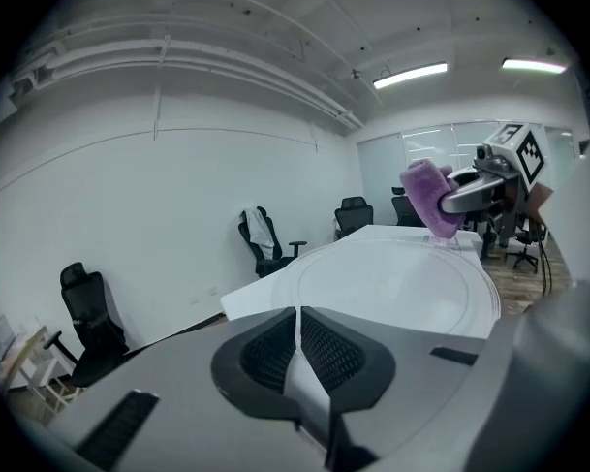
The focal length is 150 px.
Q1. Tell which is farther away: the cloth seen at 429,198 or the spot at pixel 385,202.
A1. The spot at pixel 385,202.

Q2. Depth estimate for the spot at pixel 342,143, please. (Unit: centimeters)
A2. Approximately 305.2 cm.

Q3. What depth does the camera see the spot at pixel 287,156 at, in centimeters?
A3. Approximately 203.9 cm.

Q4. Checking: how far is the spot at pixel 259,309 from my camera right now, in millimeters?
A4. Approximately 151 mm.

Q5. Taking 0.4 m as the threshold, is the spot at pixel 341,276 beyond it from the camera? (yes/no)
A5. No.

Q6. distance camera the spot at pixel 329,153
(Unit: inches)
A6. Approximately 107.2 in.

